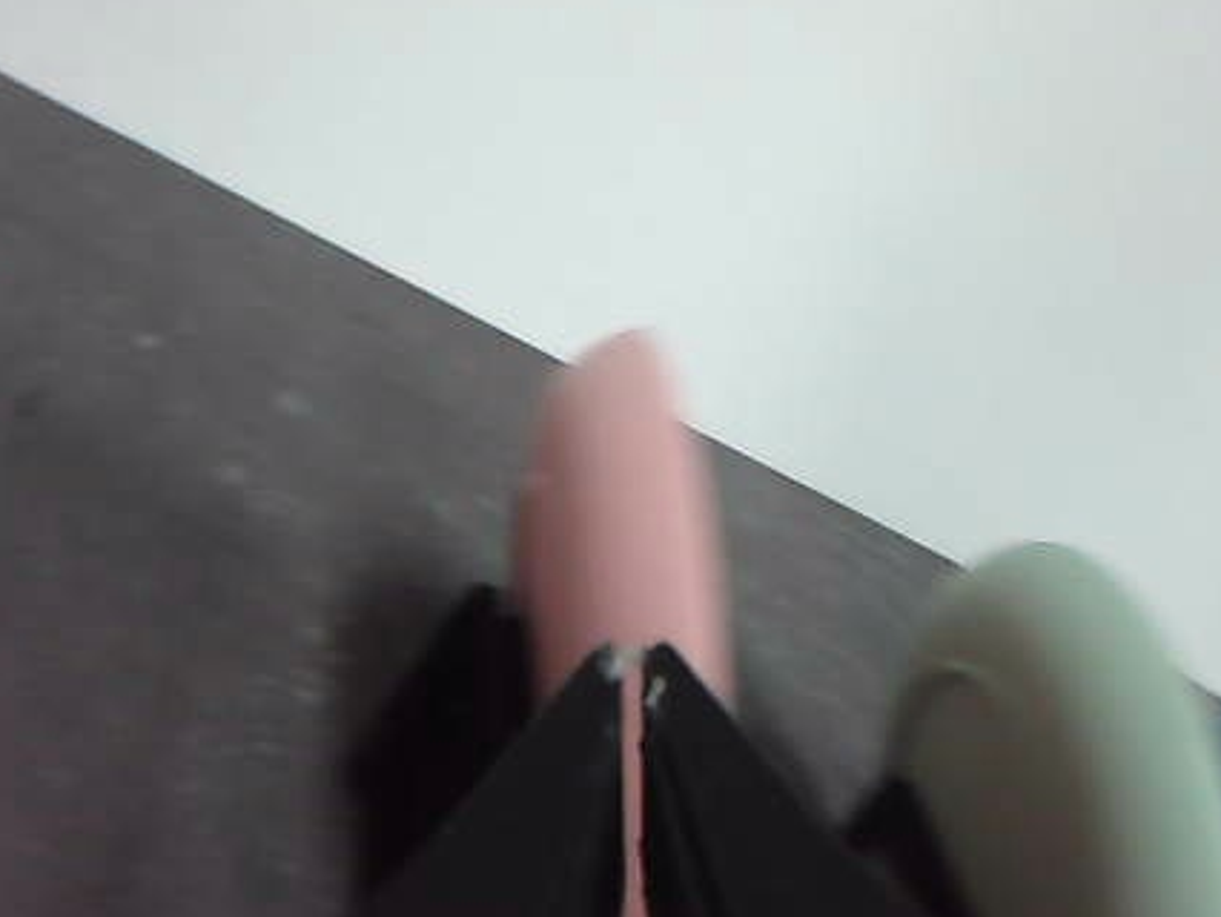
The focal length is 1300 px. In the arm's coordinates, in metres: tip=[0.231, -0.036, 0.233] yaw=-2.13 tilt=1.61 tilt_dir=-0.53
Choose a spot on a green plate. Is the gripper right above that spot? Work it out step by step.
Green plate: pixel (1084, 789)
Going straight down, the gripper lands: below the image
Gap right in the image ≈ 0.172 m
Gap up in the image ≈ 0.181 m
Image right, in the arm's axes = (cos(yaw), sin(yaw)) = (cos(-2.13), sin(-2.13)) = (-0.531, -0.848)
Image up, in the arm's axes = (-sin(yaw), cos(yaw)) = (0.848, -0.531)
Move = gap right × image right + gap up × image up = 0.172 × (-0.531, -0.848) + 0.181 × (0.848, -0.531) = (0.062, -0.242) m
Goal = tip + move = (0.231, -0.036) + (0.062, -0.242) = (0.293, -0.278) m
Length of the move = √(0.062² + (-0.242)²) = 0.250 m
Lined up (within 0.02 m)? 0.250 ≥ 0.02, so no
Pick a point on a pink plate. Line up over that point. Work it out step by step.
Pink plate: pixel (617, 477)
Going straight down, the gripper lands: below the image
Gap right in the image ≈ 0.020 m
Gap up in the image ≈ 0.164 m
Image right, in the arm's axes = (cos(yaw), sin(yaw)) = (cos(-2.13), sin(-2.13)) = (-0.531, -0.848)
Image up, in the arm's axes = (-sin(yaw), cos(yaw)) = (0.848, -0.531)
Move = gap right × image right + gap up × image up = 0.020 × (-0.531, -0.848) + 0.164 × (0.848, -0.531) = (0.128, -0.104) m
Goal = tip + move = (0.231, -0.036) + (0.128, -0.104) = (0.359, -0.140) m
Length of the move = √(0.128² + (-0.104)²) = 0.165 m
Lined up before moving (within 0.02 m)? 0.165 ≥ 0.02, so no
